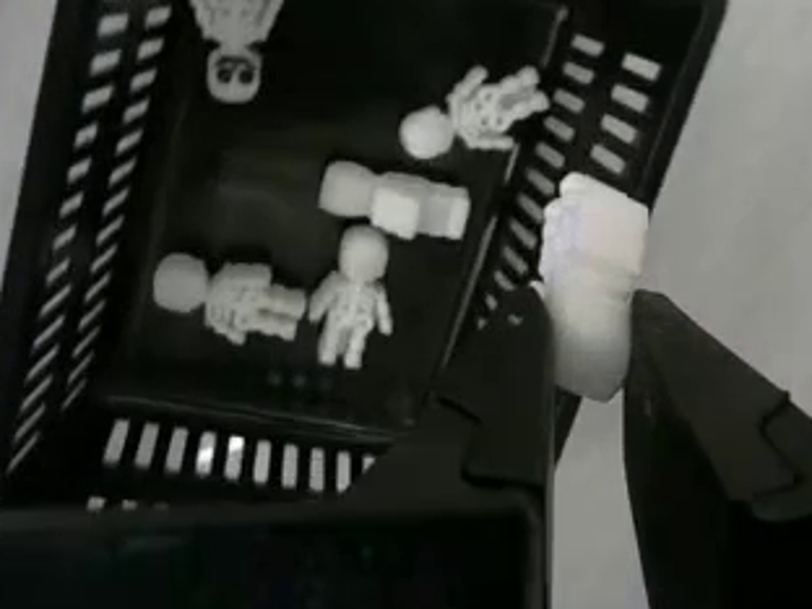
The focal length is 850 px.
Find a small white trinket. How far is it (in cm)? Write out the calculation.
Location: (597, 271)
Opposite edges: (540, 280), (633, 293)
Size in the image = √((633 − 540)² + (293 − 280)²) = 94 px
Physical size ≈ 1.2 cm
Distance from the camera = focal length × physical size ÷ size in the image = 850 × 1.2 ÷ 94 = 10.9 cm
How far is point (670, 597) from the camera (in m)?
0.084
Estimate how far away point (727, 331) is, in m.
0.247
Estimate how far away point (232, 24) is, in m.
0.178
